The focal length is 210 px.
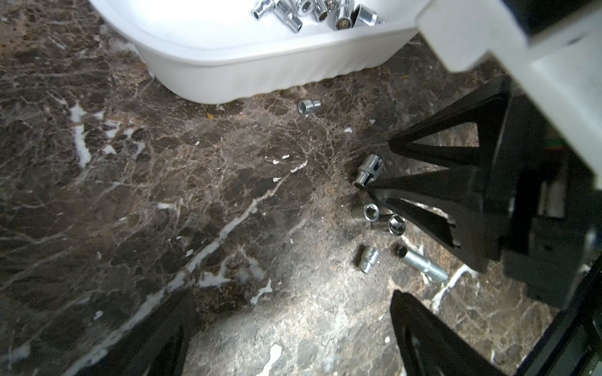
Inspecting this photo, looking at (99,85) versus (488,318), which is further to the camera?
(488,318)

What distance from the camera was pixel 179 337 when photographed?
0.252 ft

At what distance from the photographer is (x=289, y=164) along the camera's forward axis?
16.8 cm

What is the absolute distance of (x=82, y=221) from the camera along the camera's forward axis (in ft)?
0.412

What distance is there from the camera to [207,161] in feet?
0.496

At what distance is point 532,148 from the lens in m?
0.086

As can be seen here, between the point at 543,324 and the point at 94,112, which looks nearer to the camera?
the point at 94,112

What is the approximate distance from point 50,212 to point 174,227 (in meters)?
0.066

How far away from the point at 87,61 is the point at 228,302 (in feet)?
0.585

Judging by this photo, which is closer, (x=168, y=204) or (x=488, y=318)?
(x=168, y=204)

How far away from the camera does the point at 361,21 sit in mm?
186

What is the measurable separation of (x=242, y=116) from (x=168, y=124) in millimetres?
52

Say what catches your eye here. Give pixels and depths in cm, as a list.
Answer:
- box wall (301, 72): 15.3 cm

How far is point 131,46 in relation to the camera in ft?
0.496

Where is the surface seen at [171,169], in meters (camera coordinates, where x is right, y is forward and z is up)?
(-0.085, 0.144, 0.008)

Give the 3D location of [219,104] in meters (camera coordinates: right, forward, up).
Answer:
(-0.058, 0.161, 0.056)

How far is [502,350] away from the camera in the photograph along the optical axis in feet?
0.632

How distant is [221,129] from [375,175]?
0.129 m
